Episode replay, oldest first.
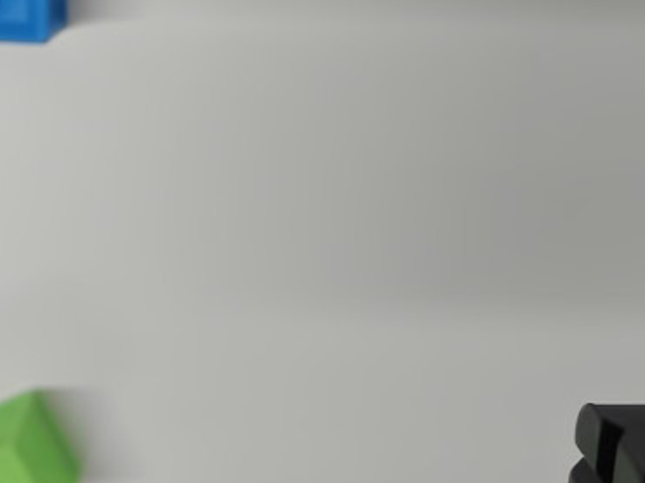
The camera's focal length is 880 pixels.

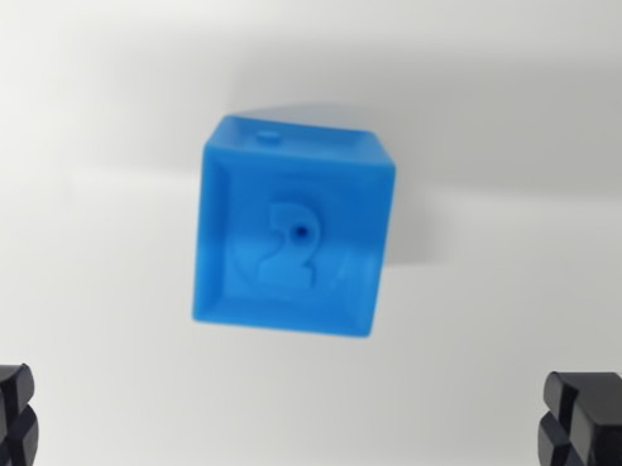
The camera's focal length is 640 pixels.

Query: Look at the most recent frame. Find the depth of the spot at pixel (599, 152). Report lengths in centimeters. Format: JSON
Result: {"result_cm": 22.8}
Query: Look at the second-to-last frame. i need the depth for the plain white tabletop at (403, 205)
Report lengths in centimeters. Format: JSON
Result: {"result_cm": 42.7}
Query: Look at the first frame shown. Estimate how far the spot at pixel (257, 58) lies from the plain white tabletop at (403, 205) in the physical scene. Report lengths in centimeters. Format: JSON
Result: {"result_cm": 10.0}
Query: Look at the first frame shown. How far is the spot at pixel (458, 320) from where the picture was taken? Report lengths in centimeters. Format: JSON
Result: {"result_cm": 45.0}
